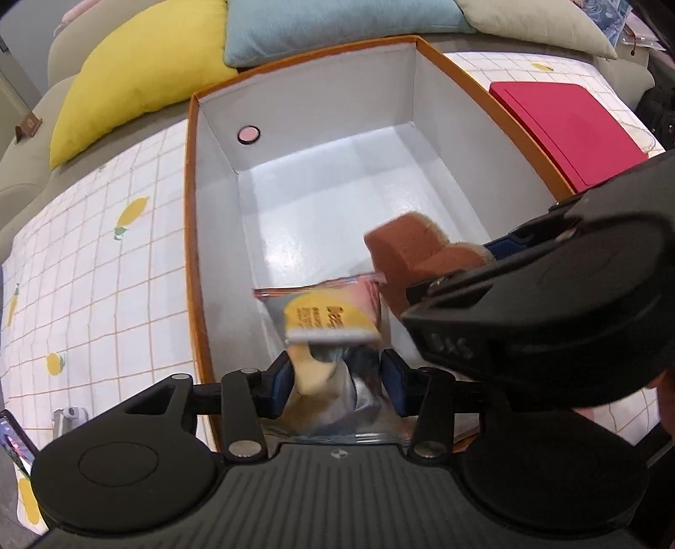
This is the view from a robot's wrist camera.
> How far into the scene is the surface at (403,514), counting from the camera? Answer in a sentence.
The surface at (403,514) has a depth from the camera of 4.2 centimetres.
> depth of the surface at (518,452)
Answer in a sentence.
The camera sees the surface at (518,452) at a depth of 5.2 centimetres.
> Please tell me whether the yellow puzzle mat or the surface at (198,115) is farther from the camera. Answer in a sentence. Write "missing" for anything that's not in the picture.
missing
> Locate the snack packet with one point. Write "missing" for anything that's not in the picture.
(329,320)
